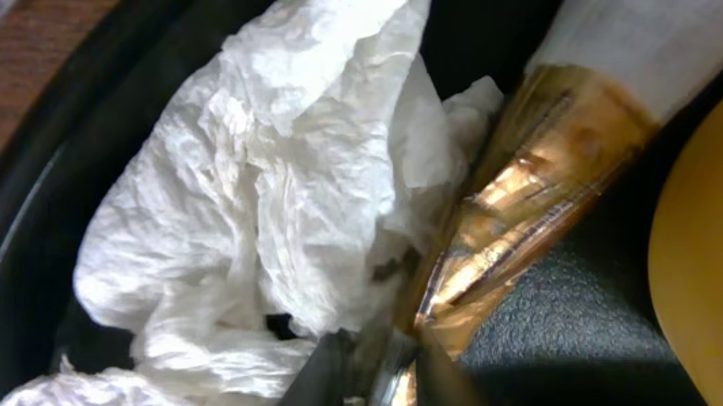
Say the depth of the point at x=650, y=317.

0.114 metres

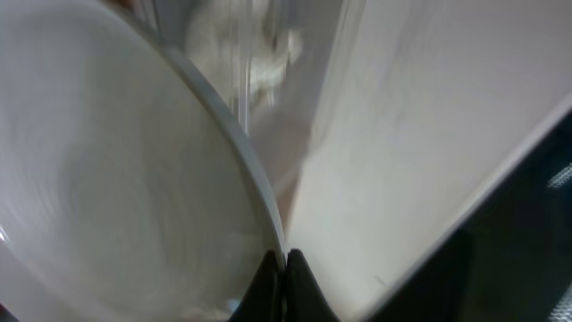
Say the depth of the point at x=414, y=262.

0.759 metres

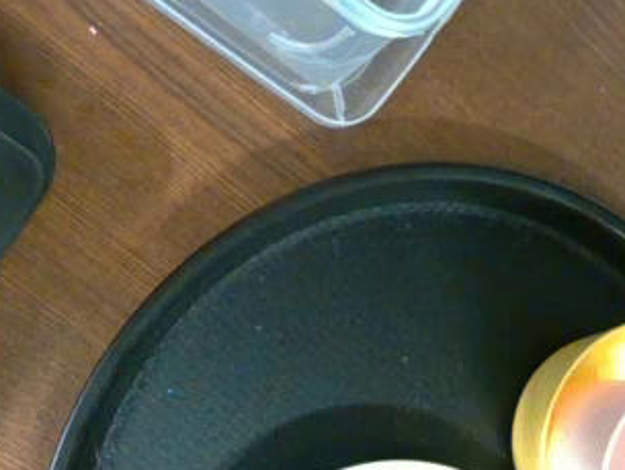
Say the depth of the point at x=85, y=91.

0.294 metres

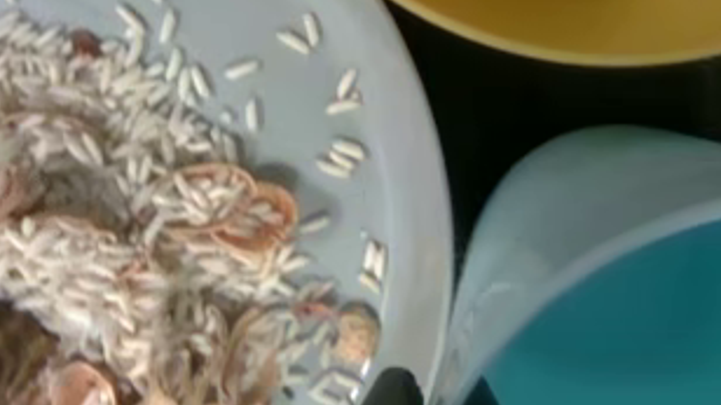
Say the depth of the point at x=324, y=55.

0.144 metres

